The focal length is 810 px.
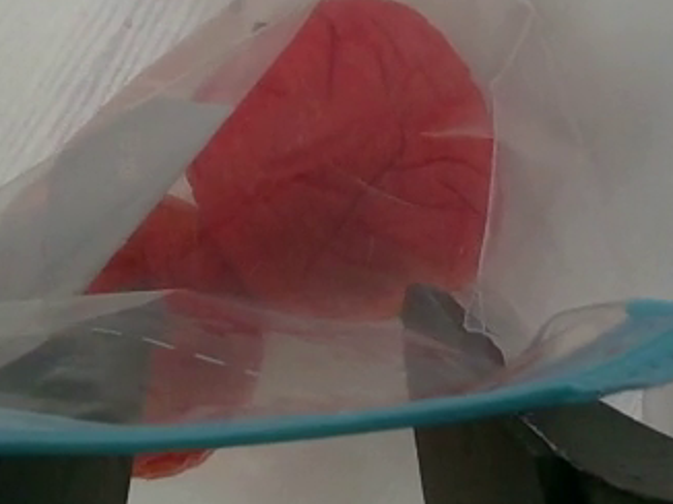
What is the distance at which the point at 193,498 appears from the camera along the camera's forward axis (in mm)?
227

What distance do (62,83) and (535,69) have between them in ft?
0.427

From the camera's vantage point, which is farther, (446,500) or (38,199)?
(38,199)

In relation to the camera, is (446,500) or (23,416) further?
(446,500)

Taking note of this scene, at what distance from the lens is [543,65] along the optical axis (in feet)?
0.650

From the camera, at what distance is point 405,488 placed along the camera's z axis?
215mm

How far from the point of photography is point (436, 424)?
0.128 meters

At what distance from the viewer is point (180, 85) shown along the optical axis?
212 millimetres

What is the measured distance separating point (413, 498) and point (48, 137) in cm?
14.1

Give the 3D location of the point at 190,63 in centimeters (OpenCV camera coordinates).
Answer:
(-4.0, -5.2, 21.6)

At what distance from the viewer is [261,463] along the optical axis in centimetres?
22.2

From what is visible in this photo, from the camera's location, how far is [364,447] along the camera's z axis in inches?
8.49

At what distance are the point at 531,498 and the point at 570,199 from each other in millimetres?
130

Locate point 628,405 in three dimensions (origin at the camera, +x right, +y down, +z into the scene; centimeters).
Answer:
(6.9, 3.6, 19.7)

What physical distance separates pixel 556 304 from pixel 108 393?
122 millimetres

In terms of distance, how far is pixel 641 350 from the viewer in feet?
0.633

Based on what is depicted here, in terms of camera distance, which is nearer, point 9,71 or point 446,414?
point 446,414

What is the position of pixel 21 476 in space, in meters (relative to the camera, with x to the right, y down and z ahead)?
(-0.031, 0.022, 0.080)

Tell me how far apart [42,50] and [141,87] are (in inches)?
1.32

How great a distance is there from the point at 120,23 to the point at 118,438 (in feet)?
0.444

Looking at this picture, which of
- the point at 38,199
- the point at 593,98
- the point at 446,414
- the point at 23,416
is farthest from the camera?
the point at 38,199

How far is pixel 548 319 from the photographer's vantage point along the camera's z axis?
20.3 cm

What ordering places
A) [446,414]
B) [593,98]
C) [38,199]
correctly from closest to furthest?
[446,414] < [593,98] < [38,199]
